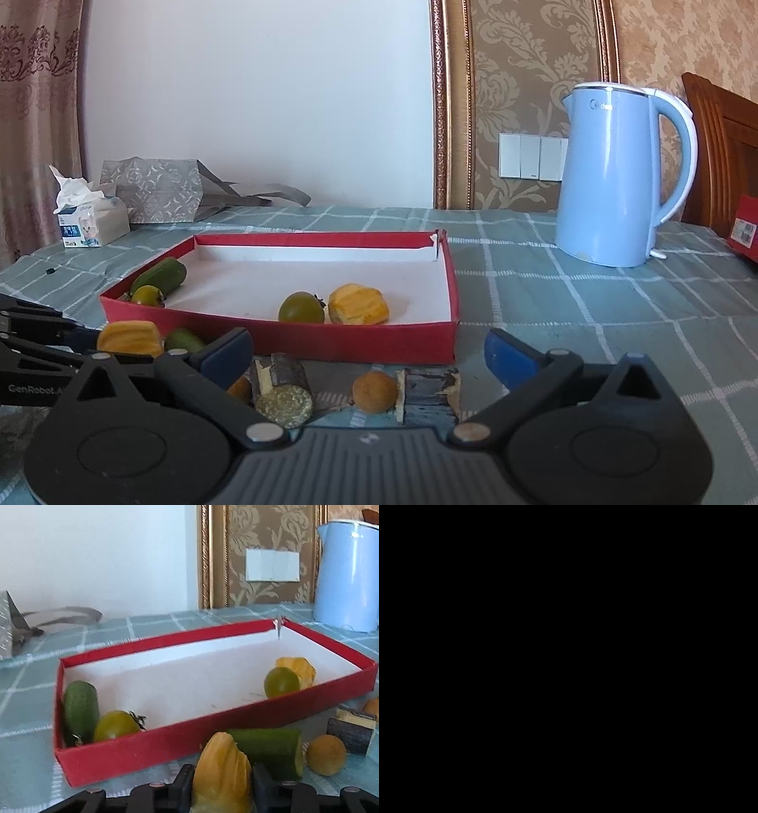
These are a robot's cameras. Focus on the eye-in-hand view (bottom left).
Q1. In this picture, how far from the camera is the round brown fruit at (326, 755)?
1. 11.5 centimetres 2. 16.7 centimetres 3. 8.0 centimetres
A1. 2.

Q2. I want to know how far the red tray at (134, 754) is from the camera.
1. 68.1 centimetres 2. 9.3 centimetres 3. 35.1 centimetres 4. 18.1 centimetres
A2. 4.

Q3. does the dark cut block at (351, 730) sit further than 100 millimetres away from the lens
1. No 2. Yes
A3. 2.

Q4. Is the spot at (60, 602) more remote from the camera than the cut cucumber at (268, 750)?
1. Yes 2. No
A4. 1.

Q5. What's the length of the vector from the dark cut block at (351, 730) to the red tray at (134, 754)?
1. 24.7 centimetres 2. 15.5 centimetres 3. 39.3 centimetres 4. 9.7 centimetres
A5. 2.

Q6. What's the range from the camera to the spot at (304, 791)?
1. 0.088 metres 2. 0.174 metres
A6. 1.

